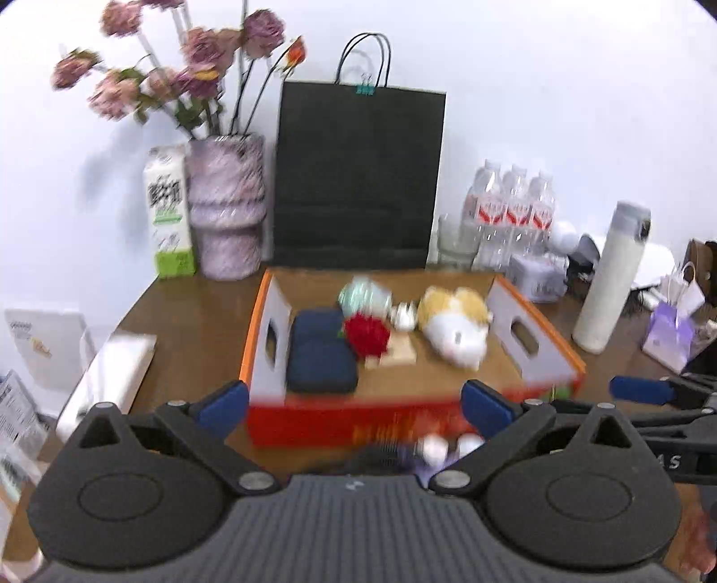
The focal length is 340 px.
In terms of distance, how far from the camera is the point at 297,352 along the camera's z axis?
0.348 meters

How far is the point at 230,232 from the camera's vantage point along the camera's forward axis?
498 millimetres

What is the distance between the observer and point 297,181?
1.554 feet

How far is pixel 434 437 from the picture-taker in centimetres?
27.4

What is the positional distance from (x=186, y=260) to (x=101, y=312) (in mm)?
377

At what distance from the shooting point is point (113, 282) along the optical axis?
24.62 inches

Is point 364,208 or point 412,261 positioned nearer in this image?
point 364,208

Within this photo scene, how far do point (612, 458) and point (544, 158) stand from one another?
0.701m

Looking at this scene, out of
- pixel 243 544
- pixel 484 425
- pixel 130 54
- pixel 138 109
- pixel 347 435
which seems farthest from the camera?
pixel 130 54

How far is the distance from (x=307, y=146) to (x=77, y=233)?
22.88 inches

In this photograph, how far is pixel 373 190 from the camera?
49.1 centimetres

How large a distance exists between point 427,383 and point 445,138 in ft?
1.452

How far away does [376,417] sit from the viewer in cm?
24.6

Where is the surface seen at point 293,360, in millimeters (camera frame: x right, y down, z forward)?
(-65, 62, 340)

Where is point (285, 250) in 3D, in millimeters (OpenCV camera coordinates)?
(-113, -78, 520)

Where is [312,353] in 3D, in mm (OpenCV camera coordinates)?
(-46, 56, 346)

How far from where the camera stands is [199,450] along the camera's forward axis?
0.220ft

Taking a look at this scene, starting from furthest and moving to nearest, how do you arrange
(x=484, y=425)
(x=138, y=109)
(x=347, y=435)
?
(x=138, y=109) > (x=347, y=435) > (x=484, y=425)

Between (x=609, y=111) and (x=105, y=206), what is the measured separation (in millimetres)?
1141

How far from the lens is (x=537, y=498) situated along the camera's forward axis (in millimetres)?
48

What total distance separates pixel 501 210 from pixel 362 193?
0.279m

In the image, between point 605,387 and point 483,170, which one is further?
point 483,170

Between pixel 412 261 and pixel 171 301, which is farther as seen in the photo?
pixel 412 261
